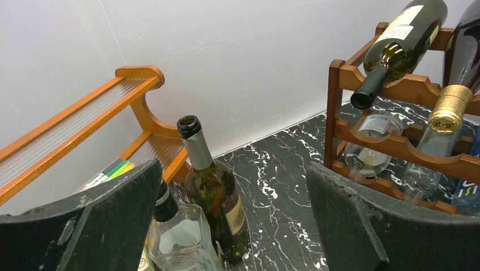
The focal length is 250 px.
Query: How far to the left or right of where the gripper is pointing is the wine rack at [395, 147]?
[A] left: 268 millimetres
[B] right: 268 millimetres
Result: [B]
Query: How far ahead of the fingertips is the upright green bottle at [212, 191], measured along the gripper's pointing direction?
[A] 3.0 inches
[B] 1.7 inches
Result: [A]
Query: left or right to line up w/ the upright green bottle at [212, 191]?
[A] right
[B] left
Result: [B]
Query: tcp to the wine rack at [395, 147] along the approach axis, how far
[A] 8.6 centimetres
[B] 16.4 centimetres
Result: [B]
